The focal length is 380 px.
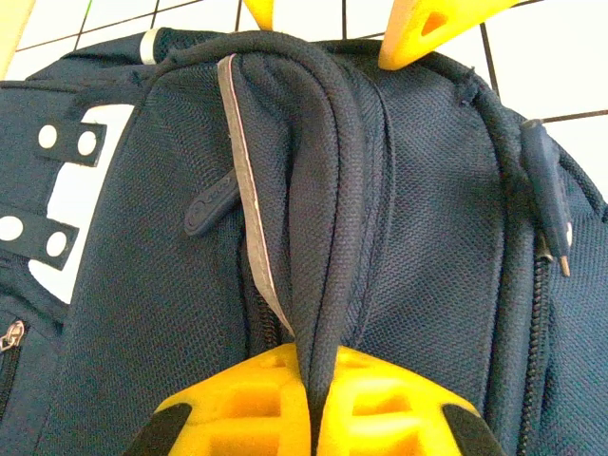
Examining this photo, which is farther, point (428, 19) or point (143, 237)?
point (143, 237)

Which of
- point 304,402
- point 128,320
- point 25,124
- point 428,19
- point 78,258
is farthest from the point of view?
point 25,124

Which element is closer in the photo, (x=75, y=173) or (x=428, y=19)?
(x=428, y=19)

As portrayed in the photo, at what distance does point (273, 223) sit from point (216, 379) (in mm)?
35

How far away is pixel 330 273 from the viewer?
0.072m

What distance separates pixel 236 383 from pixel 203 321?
0.050 m

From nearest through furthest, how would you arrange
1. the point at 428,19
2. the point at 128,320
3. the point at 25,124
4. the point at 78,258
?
the point at 428,19 < the point at 128,320 < the point at 78,258 < the point at 25,124

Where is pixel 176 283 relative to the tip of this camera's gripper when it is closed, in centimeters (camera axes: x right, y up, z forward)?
(-4.4, 1.6, 3.3)

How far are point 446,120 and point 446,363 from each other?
5.9cm

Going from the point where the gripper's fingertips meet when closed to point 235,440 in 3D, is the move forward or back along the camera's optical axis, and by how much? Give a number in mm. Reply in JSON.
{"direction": "back", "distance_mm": 34}

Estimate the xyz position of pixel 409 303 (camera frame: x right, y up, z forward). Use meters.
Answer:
(0.025, -0.017, 0.088)

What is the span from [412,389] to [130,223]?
115mm

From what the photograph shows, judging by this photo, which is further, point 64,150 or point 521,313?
point 64,150

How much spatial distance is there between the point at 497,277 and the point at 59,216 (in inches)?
8.89

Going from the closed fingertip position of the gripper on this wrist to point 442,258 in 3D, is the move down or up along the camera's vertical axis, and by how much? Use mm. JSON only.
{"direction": "up", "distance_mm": 27}

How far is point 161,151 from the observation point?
133 mm

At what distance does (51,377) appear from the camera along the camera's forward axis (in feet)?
0.616

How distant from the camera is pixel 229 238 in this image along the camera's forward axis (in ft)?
0.375

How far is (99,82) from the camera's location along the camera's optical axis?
22.2cm

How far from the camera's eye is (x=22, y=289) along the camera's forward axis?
200mm

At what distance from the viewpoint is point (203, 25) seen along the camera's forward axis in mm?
360

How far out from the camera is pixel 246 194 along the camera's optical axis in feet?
0.303

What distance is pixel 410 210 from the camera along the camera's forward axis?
9.1cm

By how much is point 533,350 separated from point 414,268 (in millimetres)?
31

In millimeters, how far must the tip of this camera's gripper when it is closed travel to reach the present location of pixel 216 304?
38

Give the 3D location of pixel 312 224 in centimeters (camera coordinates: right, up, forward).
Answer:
(0.2, 0.1, 7.8)

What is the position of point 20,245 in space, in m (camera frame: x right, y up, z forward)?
(-0.159, -0.009, 0.209)
